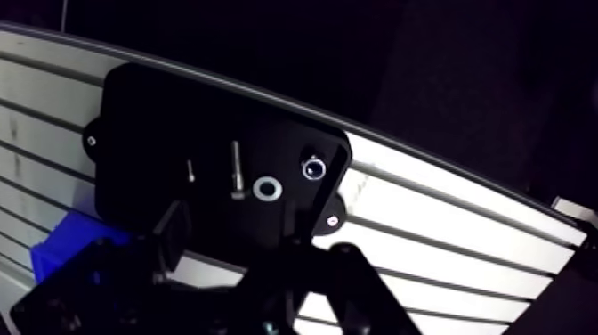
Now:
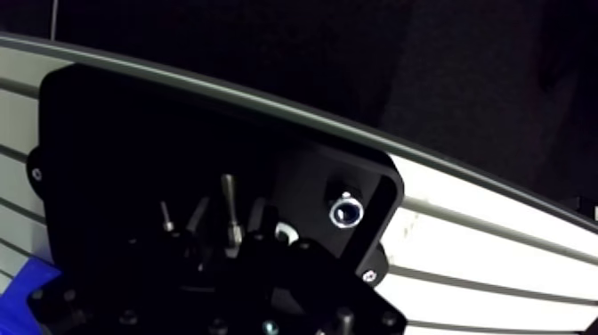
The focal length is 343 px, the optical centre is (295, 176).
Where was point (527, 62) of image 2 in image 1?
[511, 66]
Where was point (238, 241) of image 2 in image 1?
[240, 188]
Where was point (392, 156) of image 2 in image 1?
[347, 133]
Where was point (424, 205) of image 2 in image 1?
[372, 169]
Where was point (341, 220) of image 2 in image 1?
[310, 174]
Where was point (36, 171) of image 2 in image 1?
[90, 138]
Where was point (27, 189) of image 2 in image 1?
[79, 154]
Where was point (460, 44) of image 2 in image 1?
[446, 47]
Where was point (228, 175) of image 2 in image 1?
[235, 142]
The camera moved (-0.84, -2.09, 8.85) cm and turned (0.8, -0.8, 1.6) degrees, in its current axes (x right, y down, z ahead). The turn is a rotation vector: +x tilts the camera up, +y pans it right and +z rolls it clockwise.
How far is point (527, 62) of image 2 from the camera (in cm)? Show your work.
In image 1: (511, 66)
Lens distortion: too large to triangulate
Depth by eye ~ 99.3 cm
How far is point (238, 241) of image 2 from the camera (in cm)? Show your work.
In image 1: (240, 188)
Lens distortion: small
Corrected for the turn = (240, 188) rotated by (-0.8, 0.8, -1.6) degrees = (245, 194)
Shift in y = 194 - 241 = -47 px
Pixels from centre = 194 - 176 = 18 px
Depth = (focal length * move down - pixels from centre * move ahead) / shift = (343 * (-2.09) - 18 * 8.85) / (-47) = (-716.87 - 159.3) / (-47) = -876.17 / (-47) = 18.6 cm
